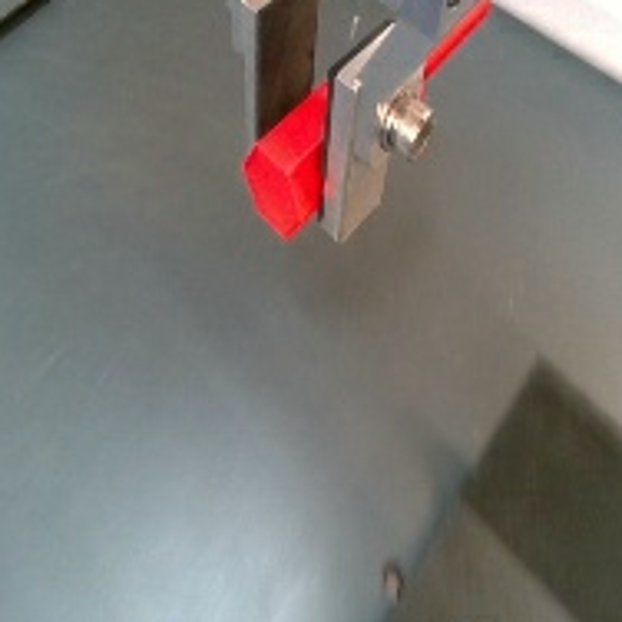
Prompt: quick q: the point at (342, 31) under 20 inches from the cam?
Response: Yes

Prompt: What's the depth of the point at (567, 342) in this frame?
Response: 19.0 centimetres

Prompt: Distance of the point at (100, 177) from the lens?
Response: 21.9 centimetres

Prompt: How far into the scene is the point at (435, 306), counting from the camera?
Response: 19.5 centimetres

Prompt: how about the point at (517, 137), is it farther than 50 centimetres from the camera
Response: No

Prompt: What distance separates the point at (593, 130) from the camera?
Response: 22.6 centimetres

